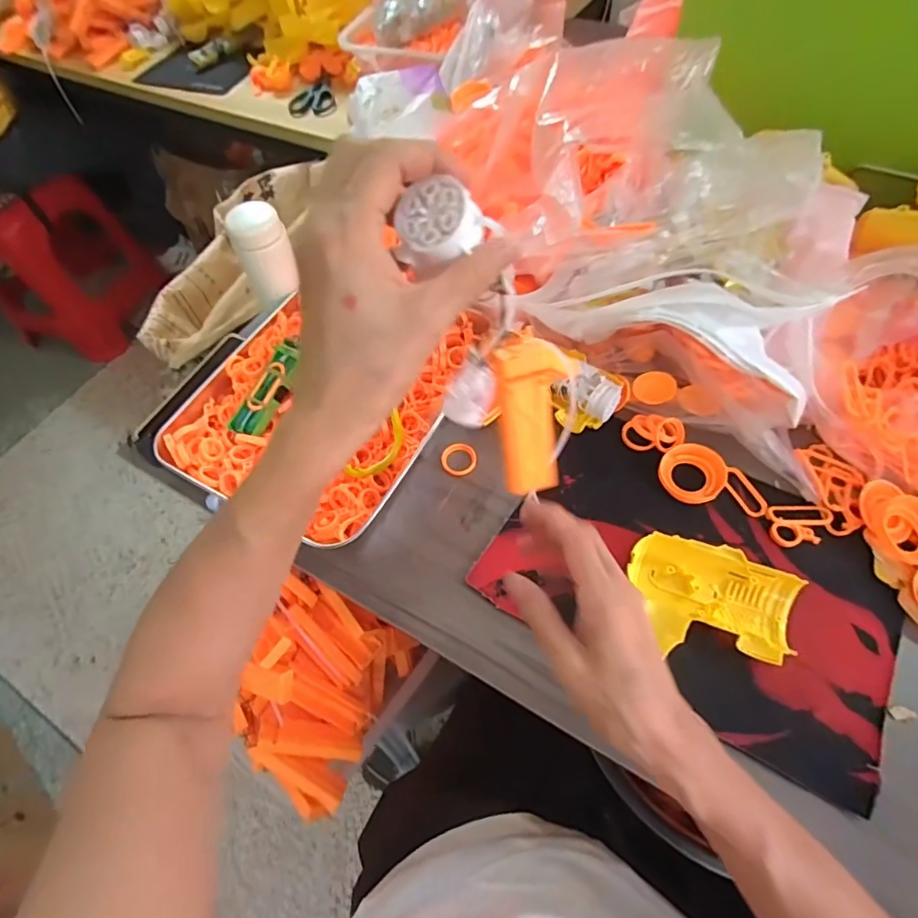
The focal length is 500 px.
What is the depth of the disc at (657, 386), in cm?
51.2
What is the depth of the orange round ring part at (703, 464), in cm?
47.8
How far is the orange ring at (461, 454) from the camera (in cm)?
50.9
